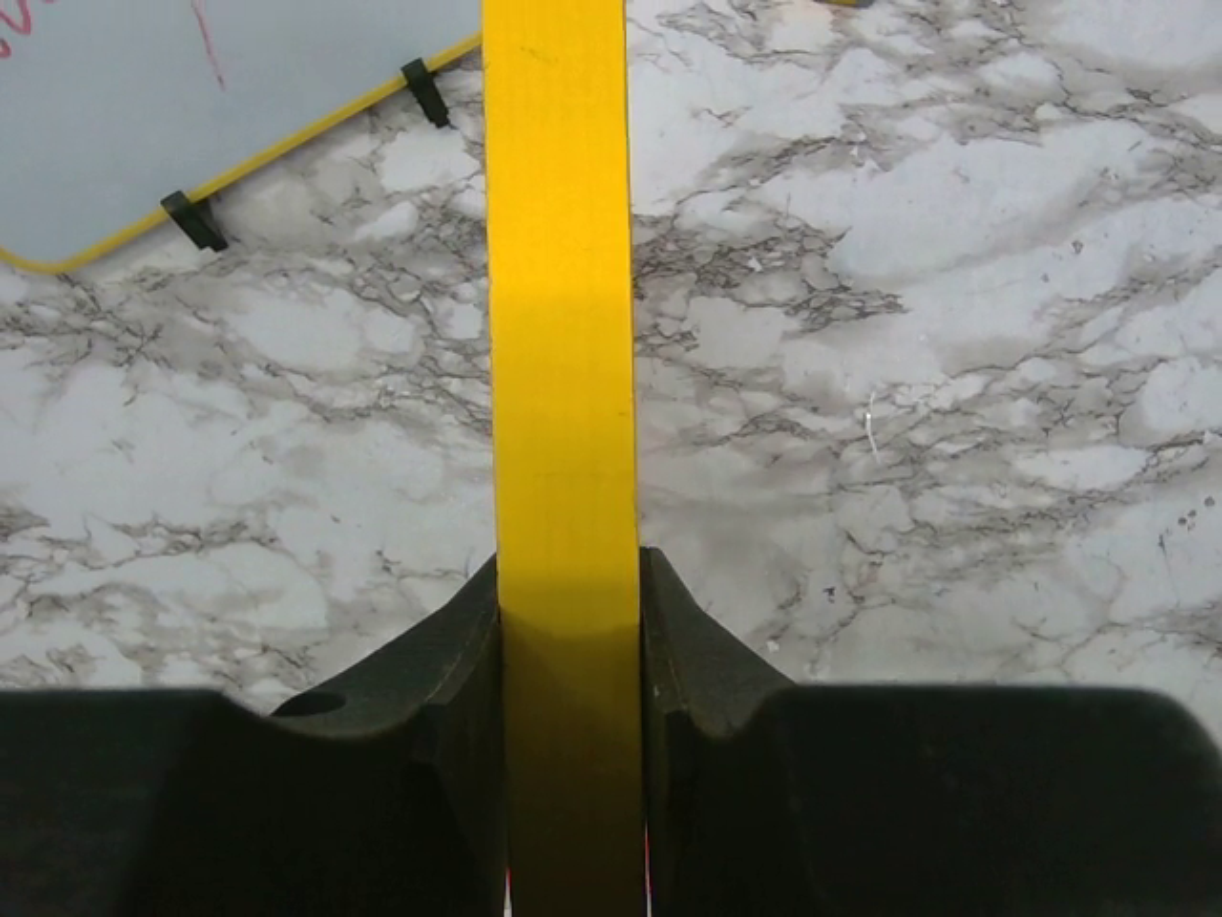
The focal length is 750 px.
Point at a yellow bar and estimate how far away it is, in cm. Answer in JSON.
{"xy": [554, 52], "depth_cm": 10.6}
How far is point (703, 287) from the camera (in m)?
0.434
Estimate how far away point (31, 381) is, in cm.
44.8
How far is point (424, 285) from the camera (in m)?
0.439
